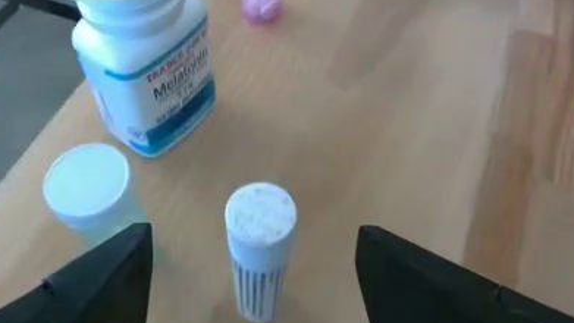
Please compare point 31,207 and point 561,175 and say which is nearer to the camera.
point 31,207
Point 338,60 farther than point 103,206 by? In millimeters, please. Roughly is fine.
121 mm
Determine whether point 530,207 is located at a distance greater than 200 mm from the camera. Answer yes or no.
yes
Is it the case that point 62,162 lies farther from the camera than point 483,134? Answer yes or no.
no
